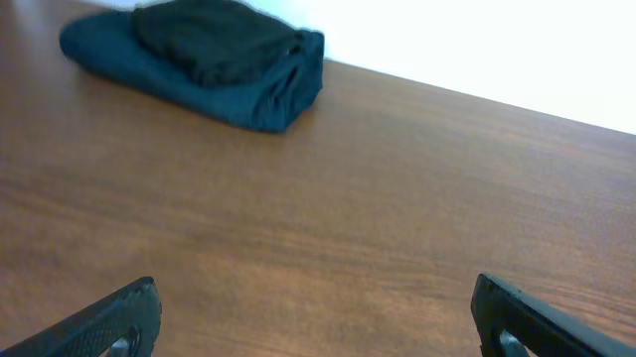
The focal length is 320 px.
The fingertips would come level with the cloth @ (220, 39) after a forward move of 338 mm.
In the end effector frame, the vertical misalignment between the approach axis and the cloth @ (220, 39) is 54 mm up.
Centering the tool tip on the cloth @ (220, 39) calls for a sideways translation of 116 mm to the left.
